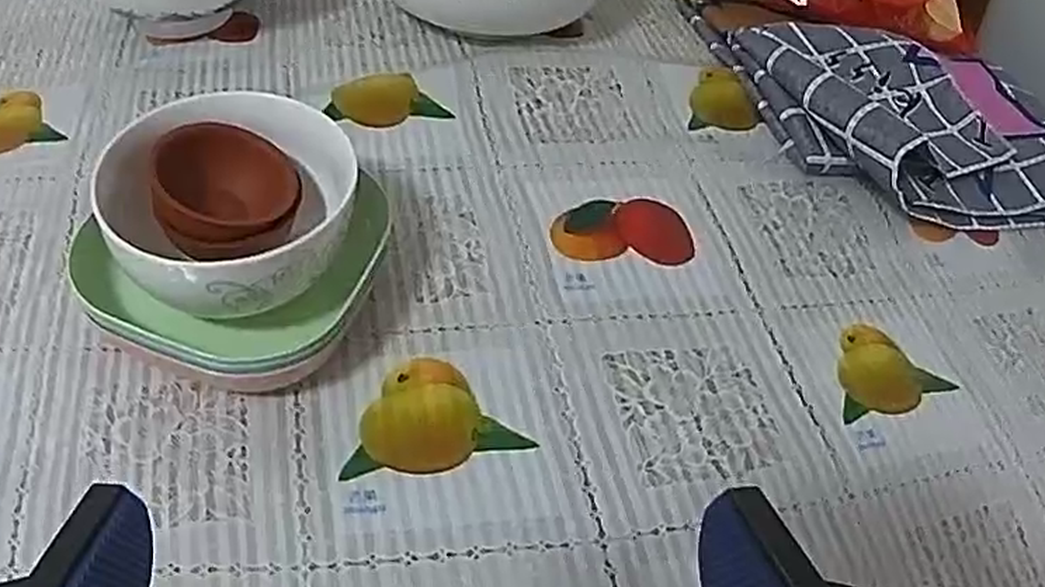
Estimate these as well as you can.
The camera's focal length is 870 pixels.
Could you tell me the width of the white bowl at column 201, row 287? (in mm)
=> approximately 121 millimetres
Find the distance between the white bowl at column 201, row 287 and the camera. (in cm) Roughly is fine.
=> approximately 35 centimetres
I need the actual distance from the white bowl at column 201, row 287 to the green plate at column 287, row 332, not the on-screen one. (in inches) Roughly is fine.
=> approximately 2 inches
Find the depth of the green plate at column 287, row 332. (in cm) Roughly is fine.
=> approximately 38 centimetres
